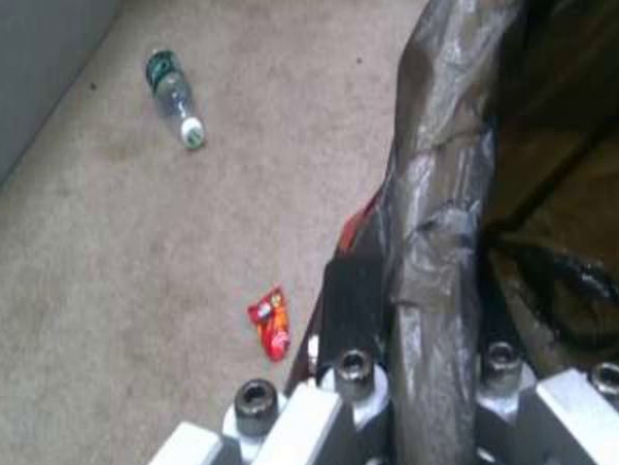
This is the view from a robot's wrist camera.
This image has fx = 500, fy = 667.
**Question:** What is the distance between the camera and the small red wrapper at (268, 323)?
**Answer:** That's 592 mm.

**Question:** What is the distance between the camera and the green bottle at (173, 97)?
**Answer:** That's 824 mm.

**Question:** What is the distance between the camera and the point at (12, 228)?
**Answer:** That's 703 mm.

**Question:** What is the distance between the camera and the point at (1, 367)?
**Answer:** That's 581 mm.

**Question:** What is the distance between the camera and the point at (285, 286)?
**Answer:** That's 635 mm.

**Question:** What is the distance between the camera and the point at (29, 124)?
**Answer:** That's 794 mm.

